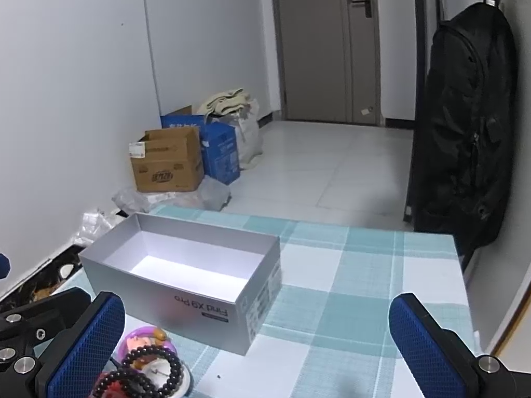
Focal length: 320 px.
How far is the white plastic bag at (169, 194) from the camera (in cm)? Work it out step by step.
True span ~ 49.5 cm
Edges: (114, 196), (230, 192)
Span in the image = sqrt((230 - 114)**2 + (196 - 192)**2) = 116 px
Distance = focal length * true span / span in the image = 320 * 49.5 / 116 = 136.6 cm
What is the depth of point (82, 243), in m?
1.07
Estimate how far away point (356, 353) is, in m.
0.23
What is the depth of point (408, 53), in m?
2.03
